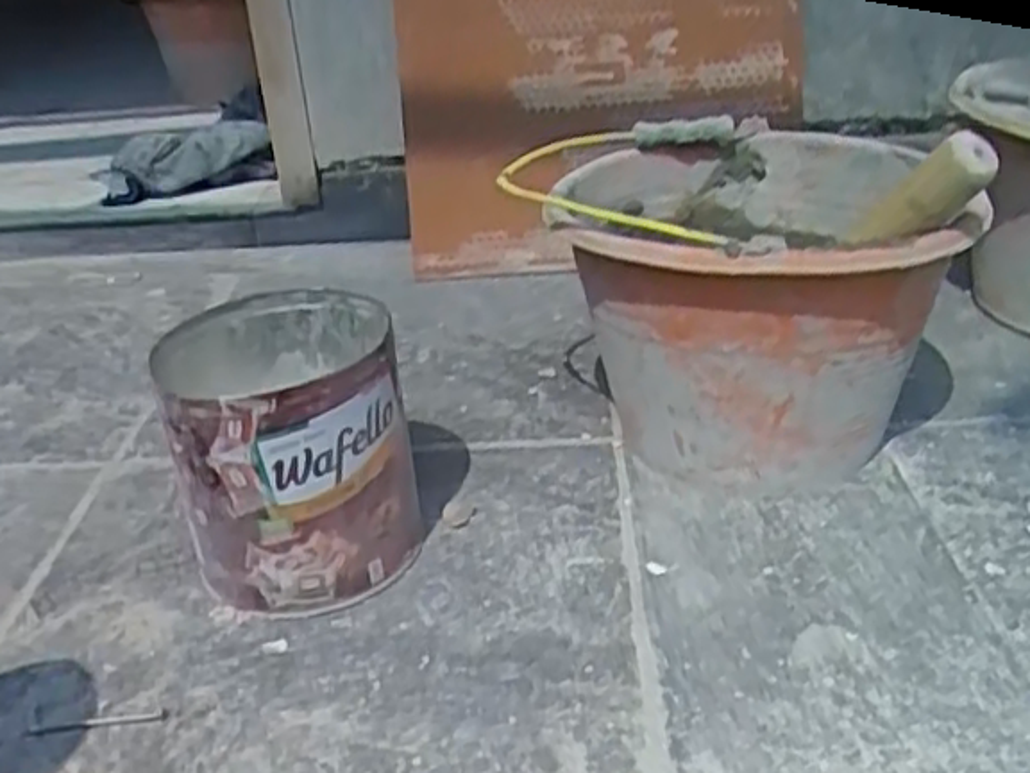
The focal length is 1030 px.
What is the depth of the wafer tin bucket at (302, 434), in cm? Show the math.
Edges: (265, 291), (317, 614)
Physical span ≈ 21.3 cm
Apparent span = sqrt((317 - 265)^2 + (614 - 291)^2) = 327 px
Distance = focal length * physical span / apparent span = 1030 * 21.3 / 327 = 67.1 cm
